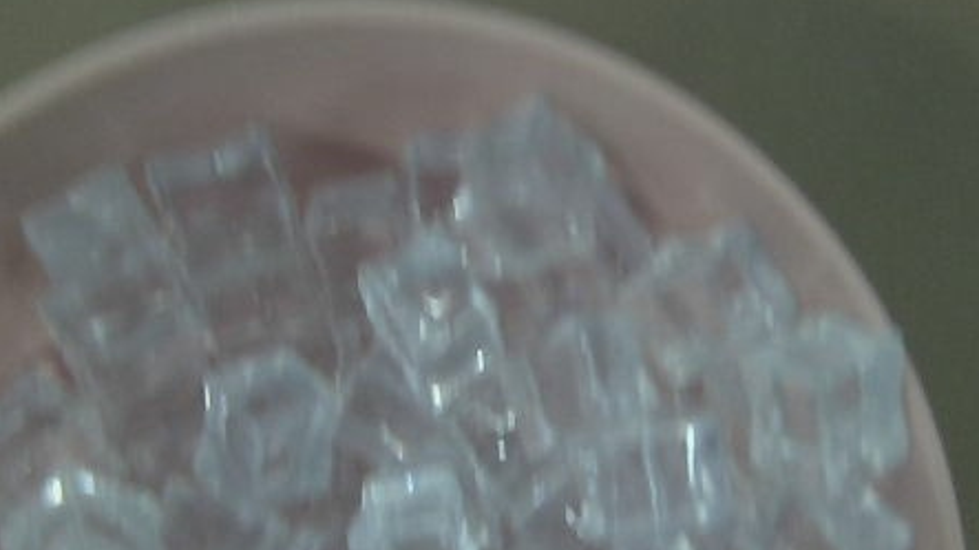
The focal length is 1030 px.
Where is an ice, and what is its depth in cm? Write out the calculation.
Pixel: (268, 434)
Endpoints: (257, 508), (277, 350)
Apparent size = √((277 − 257)² + (508 − 350)²) = 159 px
Physical size ≈ 3.2 cm
Distance from the camera = focal length × physical size / apparent size = 1030 × 3.2 / 159 = 20.7 cm
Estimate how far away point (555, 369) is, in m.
0.20
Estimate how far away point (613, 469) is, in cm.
20.4
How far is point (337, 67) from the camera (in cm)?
18.5
